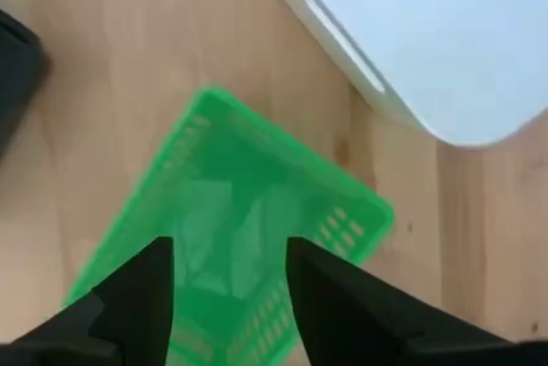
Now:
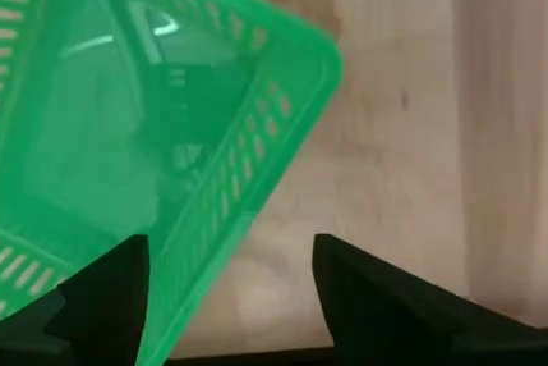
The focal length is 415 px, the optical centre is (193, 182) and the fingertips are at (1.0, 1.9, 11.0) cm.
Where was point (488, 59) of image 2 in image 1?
[457, 210]
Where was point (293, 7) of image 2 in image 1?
[352, 170]
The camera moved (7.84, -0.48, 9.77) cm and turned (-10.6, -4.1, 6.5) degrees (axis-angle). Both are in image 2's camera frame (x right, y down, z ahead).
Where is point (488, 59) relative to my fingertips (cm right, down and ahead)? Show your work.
In image 1: (457, 210)
Lens distortion: small
With the camera's turn undone = (457, 210) rotated by (10.6, 4.1, -6.5) degrees = (501, 99)
Disparity in y = 99 − 59 = 40 px
Pixels from centre = 99 − 182 = -83 px
Depth = (focal length × move down − pixels from centre × move ahead) / disparity = (415 × (-0.48) − (-83) × 9.77) / 40 = (-199.2 − (-810.91)) / 40 = 611.71 / 40 = 15.3 cm
Right of the camera = (x − centre x) × depth / focal length = (488 − 193) × 15.3 / 415 = 10.9 cm
Down from the camera = (y − centre y) × depth / focal length = (59 − 182) × 15.3 / 415 = -4.5 cm
From the fingertips = (right, down, depth) − fingertips = (10.9, -4.5, 15.3) − (1.0, 1.9, 11.0) = (9.9, -6.4, 4.3) cm
Between the fingers? no
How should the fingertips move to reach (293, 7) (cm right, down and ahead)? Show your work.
In image 1: (352, 170)
Lens distortion: small
With the camera's turn undone = (352, 170) rotated by (10.6, 4.1, -6.5) degrees = (385, 69)
Disparity in x = 385 − 293 = 92 px
Pixels from centre = 385 − 193 = 192 px
Depth = (focal length × move right − pixels from centre × move ahead) / disparity = (415 × 7.84 − 192 × 9.77) / 92 = (3253.6 − 1875.84) / 92 = 1377.76 / 92 = 15.0 cm
Right of the camera = (x − centre x) × depth / focal length = (293 − 193) × 15.0 / 415 = 3.6 cm
Down from the camera = (y − centre y) × depth / focal length = (7 − 182) × 15.0 / 415 = -6.3 cm
From the fingertips = (right, down, depth) − fingertips = (3.6, -6.3, 15.0) − (1.0, 1.9, 11.0) = (2.6, -8.2, 4.0) cm
Between the fingers? no
